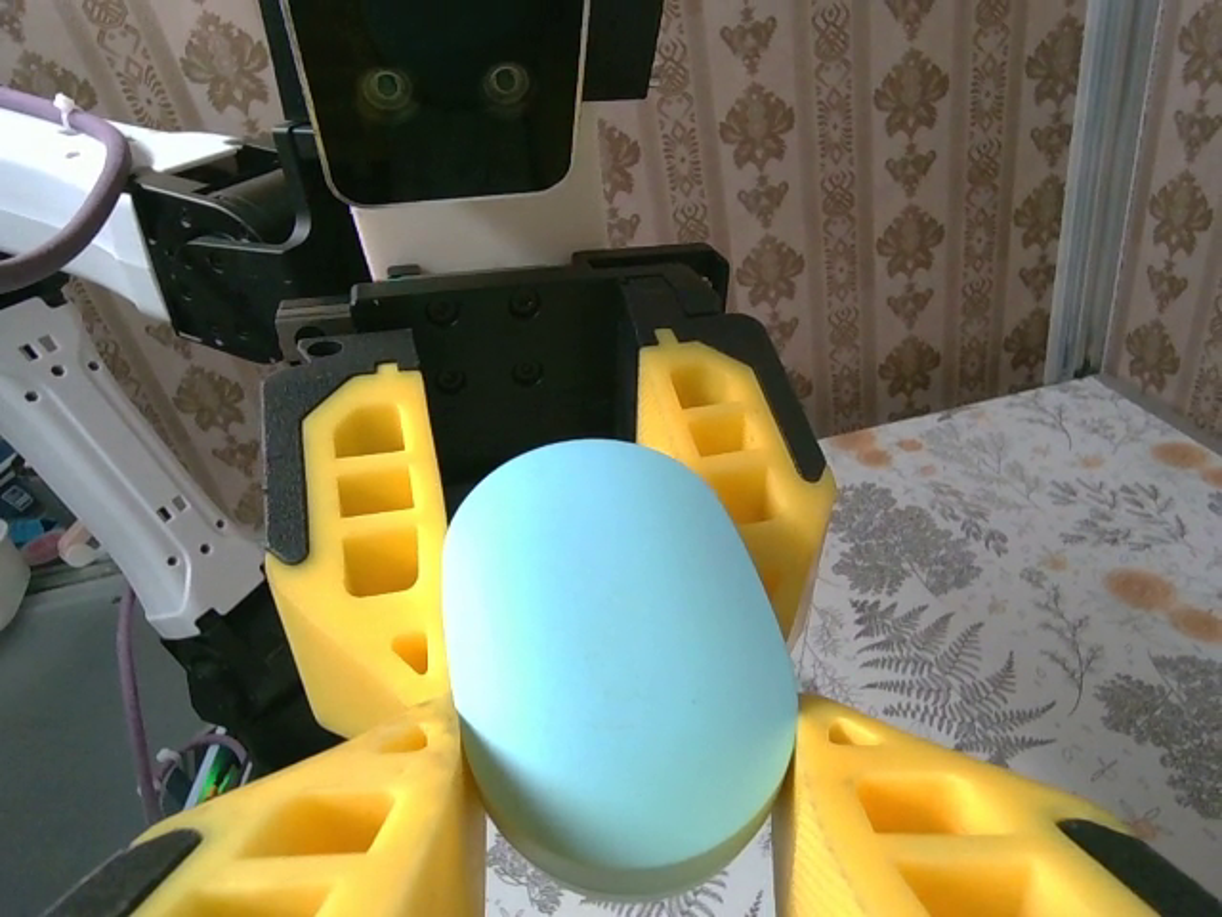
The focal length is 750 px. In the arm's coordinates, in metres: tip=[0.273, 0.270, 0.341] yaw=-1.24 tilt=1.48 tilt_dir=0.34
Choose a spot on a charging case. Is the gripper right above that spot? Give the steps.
Charging case: pixel (621, 669)
Where the gripper would land: (626, 742)
Offset right in the image ≈ 0.001 m
Offset up in the image ≈ -0.003 m
Image right, in the arm's axes = (cos(yaw), sin(yaw)) = (cos(-1.24), sin(-1.24)) = (0.325, -0.946)
Image up, in the arm's axes = (-sin(yaw), cos(yaw)) = (0.946, 0.325)
Move = offset right · image right + offset up · image up = 0.001 · (0.325, -0.946) + (-0.003) · (0.946, 0.325) = (-0.003, -0.002) m
Goal = tip + move = (0.273, 0.270) + (-0.003, -0.002) = (0.270, 0.268) m
Distance to move = √((-0.003)² + (-0.002)²) = 0.004 m
Lined up (within 0.02 m)? 0.004 < 0.02, so yes
